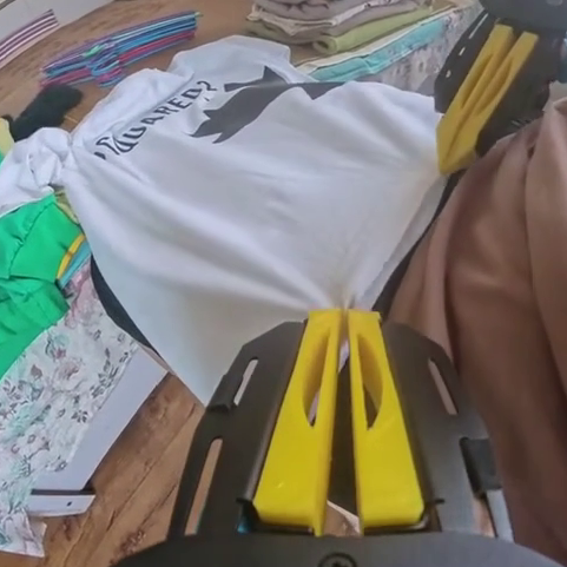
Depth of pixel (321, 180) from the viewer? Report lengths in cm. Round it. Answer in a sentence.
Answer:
The range from the camera to pixel (321, 180) is 36 cm.
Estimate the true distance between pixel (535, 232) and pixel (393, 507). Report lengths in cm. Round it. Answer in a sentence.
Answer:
The distance of pixel (535, 232) from pixel (393, 507) is about 18 cm.
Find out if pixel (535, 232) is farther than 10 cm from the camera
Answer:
yes
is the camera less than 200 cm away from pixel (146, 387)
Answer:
yes
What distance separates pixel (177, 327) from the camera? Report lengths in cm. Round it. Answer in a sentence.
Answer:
In camera coordinates, pixel (177, 327) has a depth of 34 cm.
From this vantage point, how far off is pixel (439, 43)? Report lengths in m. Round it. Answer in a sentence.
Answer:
Relative to the camera, pixel (439, 43) sits at a depth of 1.20 m.
